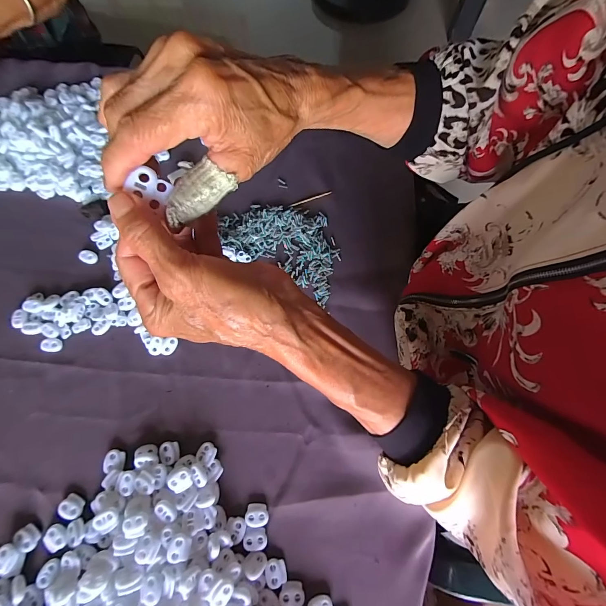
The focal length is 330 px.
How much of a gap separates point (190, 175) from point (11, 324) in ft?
1.131

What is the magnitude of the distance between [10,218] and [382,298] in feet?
1.610

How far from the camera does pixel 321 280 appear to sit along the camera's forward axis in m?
0.400

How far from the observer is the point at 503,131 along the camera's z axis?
0.952 ft

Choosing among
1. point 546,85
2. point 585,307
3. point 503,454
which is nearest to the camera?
point 585,307

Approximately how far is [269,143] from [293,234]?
23.7 cm

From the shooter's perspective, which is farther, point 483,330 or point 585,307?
point 483,330

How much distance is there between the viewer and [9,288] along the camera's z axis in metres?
0.392

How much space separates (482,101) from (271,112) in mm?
188

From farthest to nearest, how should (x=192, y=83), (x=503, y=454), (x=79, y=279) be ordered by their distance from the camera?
(x=79, y=279)
(x=503, y=454)
(x=192, y=83)

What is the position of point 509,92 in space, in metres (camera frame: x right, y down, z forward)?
(0.160, -0.163, 0.252)

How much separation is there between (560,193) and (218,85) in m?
0.254

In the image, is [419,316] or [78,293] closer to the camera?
[419,316]

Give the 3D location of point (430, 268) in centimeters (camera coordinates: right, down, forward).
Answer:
(13.8, -3.8, 35.2)

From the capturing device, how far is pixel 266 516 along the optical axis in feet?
1.025

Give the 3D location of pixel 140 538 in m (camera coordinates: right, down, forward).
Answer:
(-0.143, 0.207, 0.287)

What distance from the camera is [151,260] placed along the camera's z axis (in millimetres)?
162

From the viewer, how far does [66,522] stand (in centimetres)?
30.6

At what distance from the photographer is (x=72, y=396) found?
350mm

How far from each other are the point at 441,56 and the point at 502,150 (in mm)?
100

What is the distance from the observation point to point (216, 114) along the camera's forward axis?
152 mm

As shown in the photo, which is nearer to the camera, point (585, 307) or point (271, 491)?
point (585, 307)

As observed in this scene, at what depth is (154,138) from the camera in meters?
0.152
